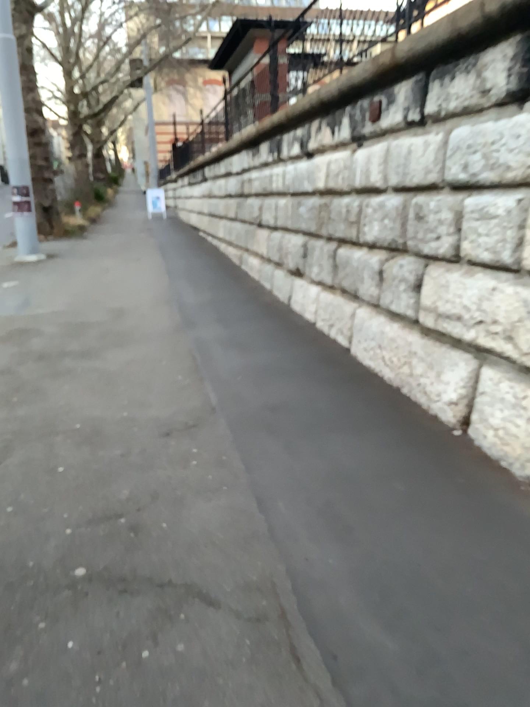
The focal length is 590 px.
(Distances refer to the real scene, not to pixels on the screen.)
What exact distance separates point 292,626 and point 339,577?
0.31 meters

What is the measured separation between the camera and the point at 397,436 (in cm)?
346

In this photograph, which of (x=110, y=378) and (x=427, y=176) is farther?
(x=110, y=378)

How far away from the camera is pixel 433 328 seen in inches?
155

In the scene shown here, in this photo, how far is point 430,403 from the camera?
386cm

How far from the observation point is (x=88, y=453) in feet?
11.0

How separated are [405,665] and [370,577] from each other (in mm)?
414

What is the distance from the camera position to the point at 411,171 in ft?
14.1

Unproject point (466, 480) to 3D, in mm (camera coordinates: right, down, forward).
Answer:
(996, 662, 2922)

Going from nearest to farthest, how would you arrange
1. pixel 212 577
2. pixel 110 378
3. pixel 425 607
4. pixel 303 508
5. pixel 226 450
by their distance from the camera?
pixel 425 607 < pixel 212 577 < pixel 303 508 < pixel 226 450 < pixel 110 378

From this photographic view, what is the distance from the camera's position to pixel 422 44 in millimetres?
4102

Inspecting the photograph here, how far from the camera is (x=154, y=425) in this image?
369 cm

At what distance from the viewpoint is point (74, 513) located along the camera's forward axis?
2717 mm

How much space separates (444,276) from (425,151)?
937mm

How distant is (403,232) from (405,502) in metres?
2.31

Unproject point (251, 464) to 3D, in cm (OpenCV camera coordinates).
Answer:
(-7, 63, 315)

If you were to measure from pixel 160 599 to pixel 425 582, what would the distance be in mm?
975

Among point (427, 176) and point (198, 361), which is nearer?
point (427, 176)

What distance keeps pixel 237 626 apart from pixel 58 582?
0.74 meters

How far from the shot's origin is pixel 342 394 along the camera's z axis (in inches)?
163

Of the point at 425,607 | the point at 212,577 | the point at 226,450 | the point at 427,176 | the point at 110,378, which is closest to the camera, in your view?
the point at 425,607

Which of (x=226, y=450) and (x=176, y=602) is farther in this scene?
(x=226, y=450)

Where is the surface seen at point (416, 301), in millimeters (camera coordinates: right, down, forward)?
(1073, -313, 4172)
